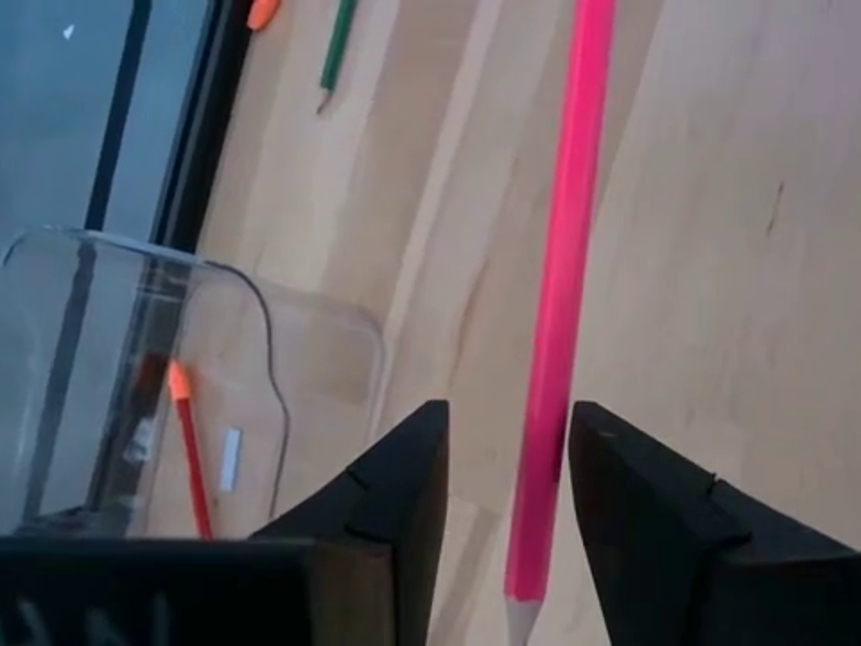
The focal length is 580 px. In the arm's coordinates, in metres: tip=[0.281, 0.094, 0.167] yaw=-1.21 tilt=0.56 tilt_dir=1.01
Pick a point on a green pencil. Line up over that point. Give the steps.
Green pencil: pixel (329, 78)
Spot straight below the gripper: (615, 401)
Offset right in the image ≈ -0.154 m
Offset up in the image ≈ 0.184 m
Image right, in the arm's axes = (cos(yaw), sin(yaw)) = (cos(-1.21), sin(-1.21)) = (0.353, -0.936)
Image up, in the arm's axes = (-sin(yaw), cos(yaw)) = (0.936, 0.353)
Move = offset right × image right + offset up × image up = -0.154 × (0.353, -0.936) + 0.184 × (0.936, 0.353) = (0.118, 0.209) m
Target = tip + move = (0.281, 0.094) + (0.118, 0.209) = (0.399, 0.303) m
Distance to move = √(0.118² + 0.209²) = 0.240 m
Lined up already (within 0.02 m)? 0.240 ≥ 0.02, so no
